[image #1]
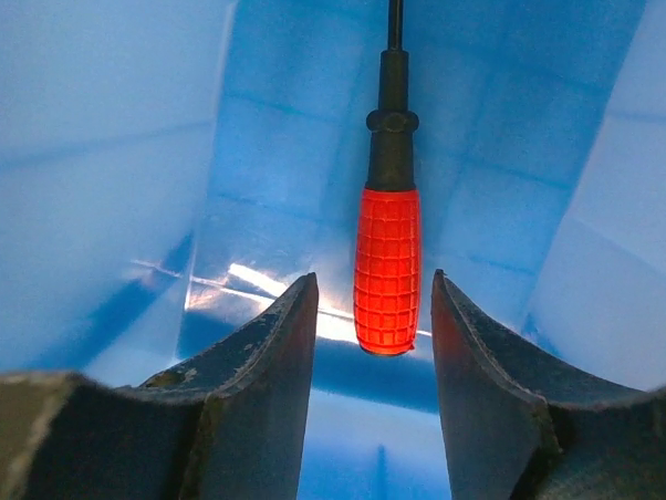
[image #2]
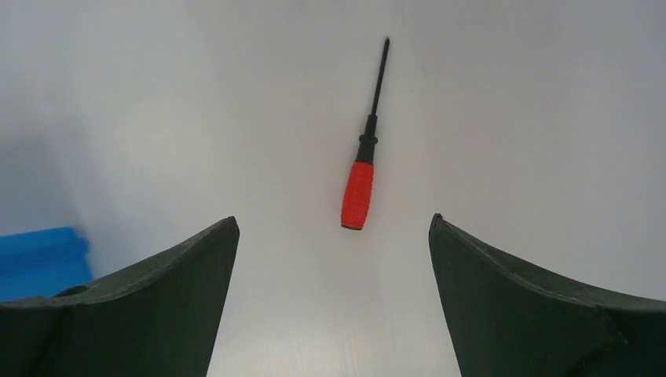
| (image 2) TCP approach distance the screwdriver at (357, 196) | 0.089 metres |
